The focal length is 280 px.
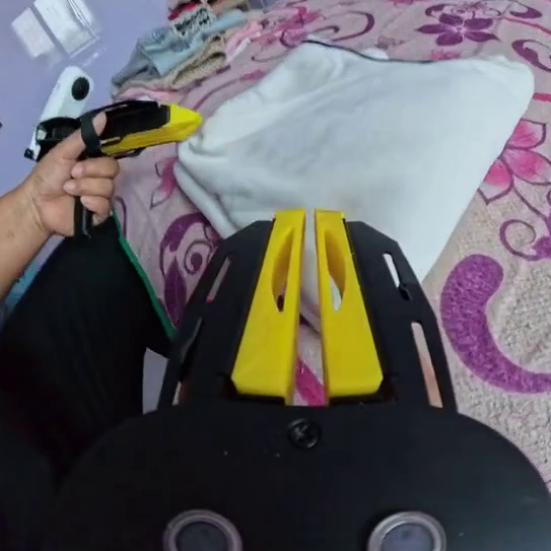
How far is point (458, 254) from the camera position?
17.2 centimetres

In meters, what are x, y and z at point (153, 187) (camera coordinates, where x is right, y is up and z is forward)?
(-0.173, 0.116, 0.368)

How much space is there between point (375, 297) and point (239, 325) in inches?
1.54

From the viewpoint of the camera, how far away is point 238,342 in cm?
7.5

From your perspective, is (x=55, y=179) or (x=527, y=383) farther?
(x=55, y=179)

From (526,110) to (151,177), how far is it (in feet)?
1.579

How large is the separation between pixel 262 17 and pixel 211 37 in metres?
0.262

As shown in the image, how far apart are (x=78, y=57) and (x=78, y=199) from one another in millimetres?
2095

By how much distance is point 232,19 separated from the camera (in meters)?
0.460

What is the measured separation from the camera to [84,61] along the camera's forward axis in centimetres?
137.2

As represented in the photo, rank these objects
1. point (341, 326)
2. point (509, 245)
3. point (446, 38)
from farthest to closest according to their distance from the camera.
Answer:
point (446, 38), point (509, 245), point (341, 326)

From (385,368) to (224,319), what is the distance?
0.145ft

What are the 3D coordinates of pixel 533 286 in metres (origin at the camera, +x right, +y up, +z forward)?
(0.163, -0.016, 0.137)

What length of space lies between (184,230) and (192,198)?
1.47 inches

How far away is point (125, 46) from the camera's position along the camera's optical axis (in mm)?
1471

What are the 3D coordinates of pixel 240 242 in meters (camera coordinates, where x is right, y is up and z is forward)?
(-0.013, 0.012, 0.103)

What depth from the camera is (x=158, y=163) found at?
385 mm

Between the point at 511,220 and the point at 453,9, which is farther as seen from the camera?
the point at 453,9

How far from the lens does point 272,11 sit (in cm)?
58.6

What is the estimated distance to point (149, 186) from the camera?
375mm

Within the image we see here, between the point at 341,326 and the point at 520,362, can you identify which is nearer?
the point at 341,326

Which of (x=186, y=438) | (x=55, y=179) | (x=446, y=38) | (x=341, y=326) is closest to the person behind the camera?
(x=186, y=438)

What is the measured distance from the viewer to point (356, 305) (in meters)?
0.079
